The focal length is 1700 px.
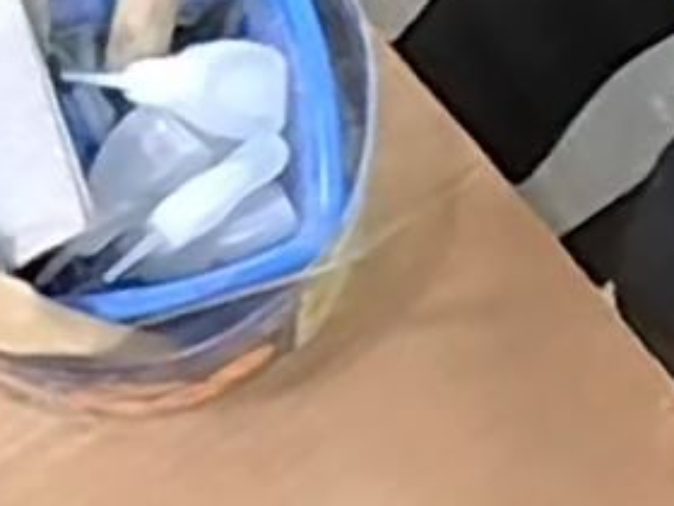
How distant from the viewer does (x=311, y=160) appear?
603 mm

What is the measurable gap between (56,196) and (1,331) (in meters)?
0.046

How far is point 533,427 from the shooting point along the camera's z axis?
0.648 m

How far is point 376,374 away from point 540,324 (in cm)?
6.6

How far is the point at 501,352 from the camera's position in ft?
2.143

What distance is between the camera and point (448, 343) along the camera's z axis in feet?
2.137

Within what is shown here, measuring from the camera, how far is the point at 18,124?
0.550 meters

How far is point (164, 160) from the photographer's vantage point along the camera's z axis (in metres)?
0.612

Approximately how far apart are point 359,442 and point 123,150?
14.1 centimetres

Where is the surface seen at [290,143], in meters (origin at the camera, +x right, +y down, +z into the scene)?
(-0.017, -0.040, 0.613)

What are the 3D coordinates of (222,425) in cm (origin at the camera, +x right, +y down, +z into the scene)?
(-4.3, 6.4, 63.3)

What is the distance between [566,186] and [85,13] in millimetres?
827

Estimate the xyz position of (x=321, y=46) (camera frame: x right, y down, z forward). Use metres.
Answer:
(-0.006, -0.074, 0.612)

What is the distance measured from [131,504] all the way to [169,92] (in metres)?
0.153

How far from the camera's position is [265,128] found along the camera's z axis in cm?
61.4

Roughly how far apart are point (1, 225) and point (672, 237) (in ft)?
1.125

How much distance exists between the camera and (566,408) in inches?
25.57

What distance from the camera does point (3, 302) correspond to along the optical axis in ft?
1.694
